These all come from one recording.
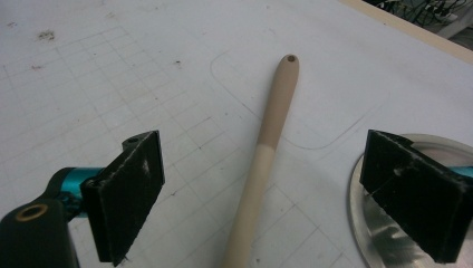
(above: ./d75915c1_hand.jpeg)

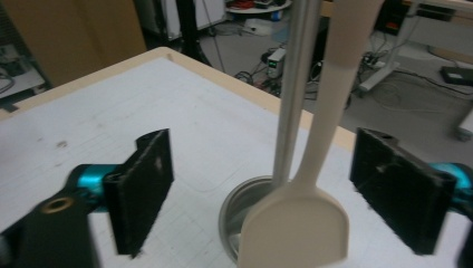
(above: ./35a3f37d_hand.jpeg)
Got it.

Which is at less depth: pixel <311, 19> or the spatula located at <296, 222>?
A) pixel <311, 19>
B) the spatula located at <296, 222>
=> A)
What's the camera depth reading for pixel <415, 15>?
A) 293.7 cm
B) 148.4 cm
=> B)
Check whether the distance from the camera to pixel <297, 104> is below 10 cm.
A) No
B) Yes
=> A)
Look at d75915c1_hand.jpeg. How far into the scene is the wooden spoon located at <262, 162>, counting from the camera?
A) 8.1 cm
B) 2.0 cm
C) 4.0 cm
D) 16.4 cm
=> D)
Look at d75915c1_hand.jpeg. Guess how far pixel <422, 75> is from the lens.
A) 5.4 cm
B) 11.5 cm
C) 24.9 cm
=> C)
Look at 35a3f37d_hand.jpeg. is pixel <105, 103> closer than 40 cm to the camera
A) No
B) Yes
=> A)
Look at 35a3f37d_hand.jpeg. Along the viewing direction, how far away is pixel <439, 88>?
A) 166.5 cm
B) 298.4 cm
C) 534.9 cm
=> A)
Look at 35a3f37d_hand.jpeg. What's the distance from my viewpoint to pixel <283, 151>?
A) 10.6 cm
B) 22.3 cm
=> B)
